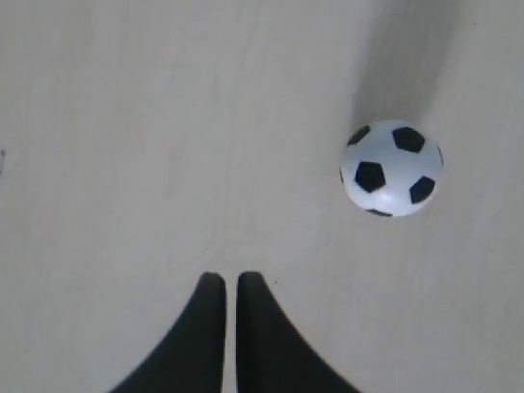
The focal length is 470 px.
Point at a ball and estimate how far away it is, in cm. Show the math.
Location: (391, 166)
Edges: (345, 146), (435, 191)
Size in the image = √((435 − 345)² + (191 − 146)²) = 101 px
Physical size ≈ 3.4 cm
Depth = focal length × physical size ÷ size in the image = 470 × 3.4 ÷ 101 = 15.8 cm
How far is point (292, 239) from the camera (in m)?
0.194
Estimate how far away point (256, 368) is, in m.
0.076
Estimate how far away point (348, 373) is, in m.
0.204
